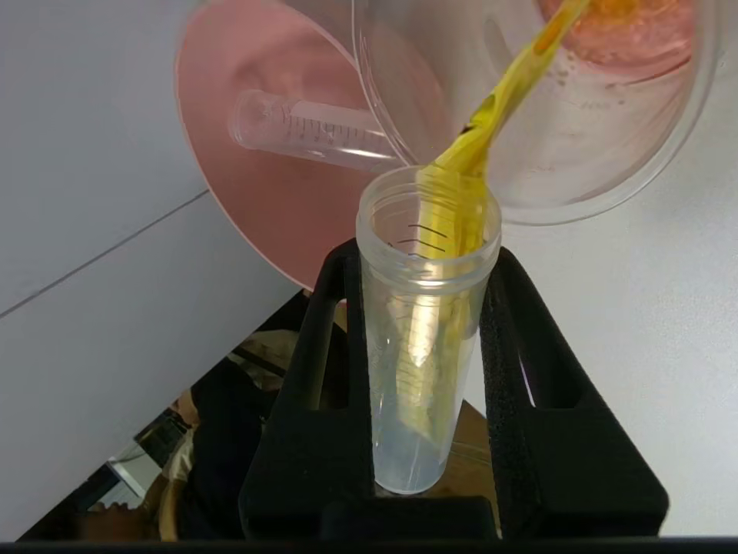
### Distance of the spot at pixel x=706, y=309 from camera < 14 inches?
yep

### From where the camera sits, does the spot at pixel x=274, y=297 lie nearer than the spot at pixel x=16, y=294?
nope

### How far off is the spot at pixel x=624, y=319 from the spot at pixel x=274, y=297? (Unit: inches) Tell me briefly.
approx 22.3 inches

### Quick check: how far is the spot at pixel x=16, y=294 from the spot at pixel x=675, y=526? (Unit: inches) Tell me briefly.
Straight line: 18.6 inches.

